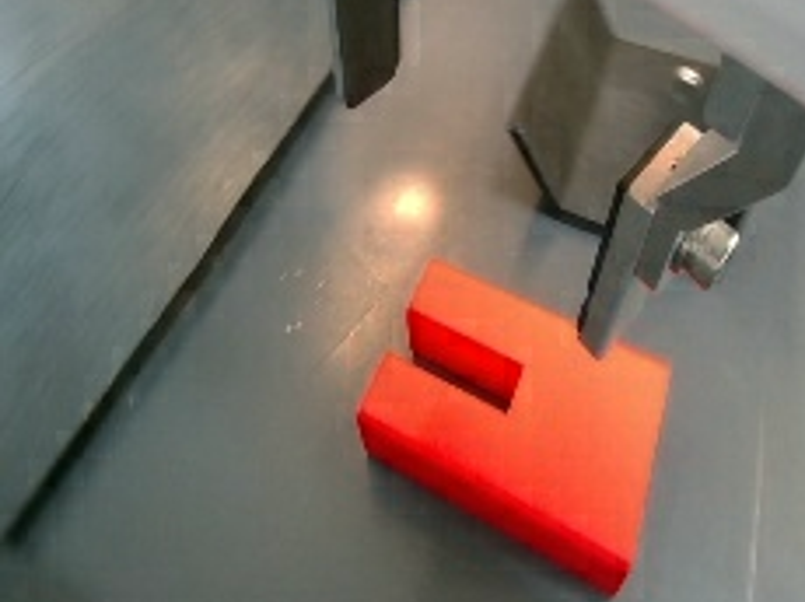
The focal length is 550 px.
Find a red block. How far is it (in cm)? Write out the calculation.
Position in the image: (565, 474)
Edge pixels: (388, 357), (650, 484)
Size in pixels = √((650 − 388)² + (484 − 357)²) = 291 px
Real size ≈ 9.9 cm
Depth = focal length × real size ÷ size in pixels = 550 × 9.9 ÷ 291 = 18.7 cm
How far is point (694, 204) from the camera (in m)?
0.10
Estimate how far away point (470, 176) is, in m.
0.29
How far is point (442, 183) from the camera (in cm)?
28.9
